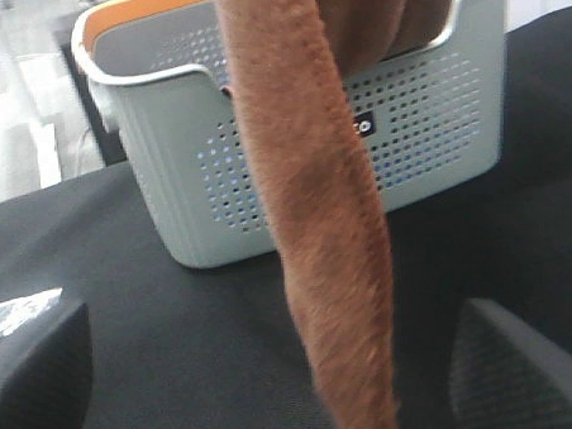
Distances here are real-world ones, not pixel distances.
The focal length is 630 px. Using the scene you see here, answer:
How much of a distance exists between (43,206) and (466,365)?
2.155ft

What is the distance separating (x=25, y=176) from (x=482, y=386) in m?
2.60

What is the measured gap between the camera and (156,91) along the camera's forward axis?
43.5 cm

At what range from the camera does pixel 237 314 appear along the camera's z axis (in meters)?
0.50

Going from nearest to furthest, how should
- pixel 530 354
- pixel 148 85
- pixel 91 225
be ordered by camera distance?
pixel 530 354 → pixel 148 85 → pixel 91 225

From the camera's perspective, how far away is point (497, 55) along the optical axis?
0.50m

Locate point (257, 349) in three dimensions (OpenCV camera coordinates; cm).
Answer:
(-2.1, 9.9, 46.8)

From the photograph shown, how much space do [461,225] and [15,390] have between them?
47.7cm

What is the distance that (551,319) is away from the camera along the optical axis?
17.28 inches

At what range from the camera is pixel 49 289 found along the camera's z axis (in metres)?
0.58

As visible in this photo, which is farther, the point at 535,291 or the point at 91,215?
the point at 91,215

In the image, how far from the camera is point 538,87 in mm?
686

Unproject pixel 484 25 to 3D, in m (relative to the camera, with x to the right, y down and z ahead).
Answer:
(0.149, -0.143, 0.478)

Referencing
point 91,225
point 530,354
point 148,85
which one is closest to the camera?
point 530,354

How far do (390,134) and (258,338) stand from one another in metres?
0.19

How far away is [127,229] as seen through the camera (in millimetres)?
629

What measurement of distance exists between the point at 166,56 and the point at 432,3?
325mm

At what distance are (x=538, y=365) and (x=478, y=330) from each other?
1.9 cm

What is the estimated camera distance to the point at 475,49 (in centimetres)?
48.6

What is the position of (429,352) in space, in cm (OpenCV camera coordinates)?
(9.7, 9.3, 43.6)

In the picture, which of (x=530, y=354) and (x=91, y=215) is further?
(x=91, y=215)

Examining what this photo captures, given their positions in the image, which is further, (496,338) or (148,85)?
(148,85)

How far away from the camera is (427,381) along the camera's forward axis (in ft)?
1.37
